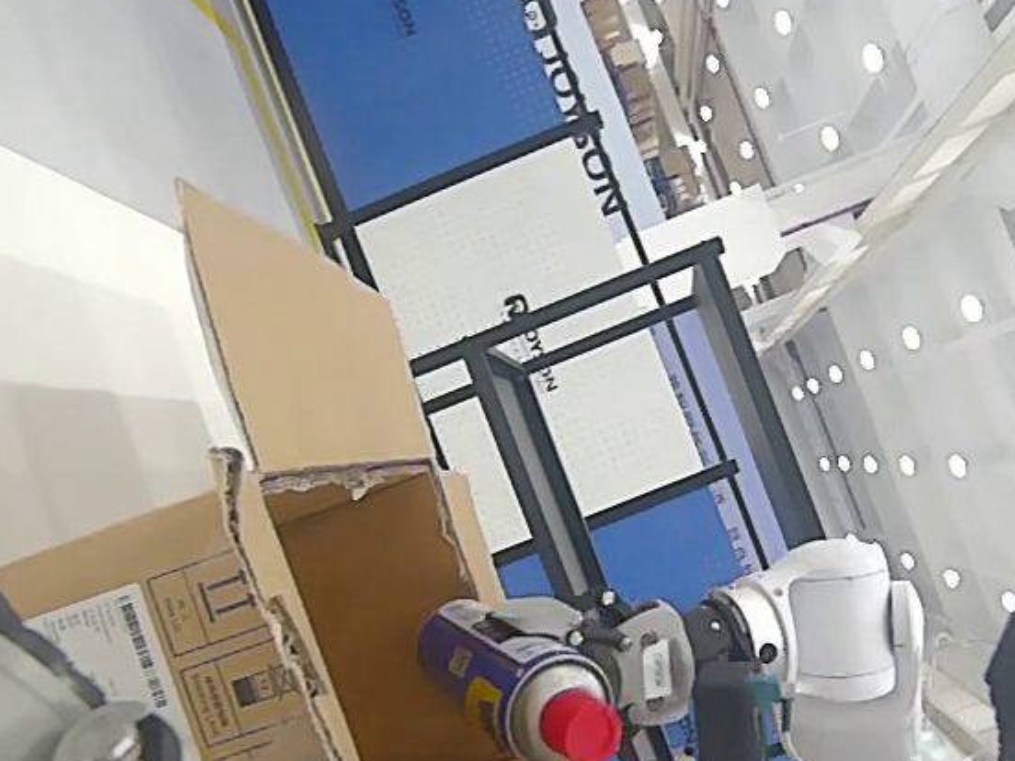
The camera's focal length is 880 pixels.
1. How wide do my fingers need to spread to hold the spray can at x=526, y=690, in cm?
Around 6.1 cm, I'd say.
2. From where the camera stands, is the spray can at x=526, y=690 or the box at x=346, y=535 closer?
That's the spray can.
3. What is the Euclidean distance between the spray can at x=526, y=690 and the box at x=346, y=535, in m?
The distance is about 0.206 m.
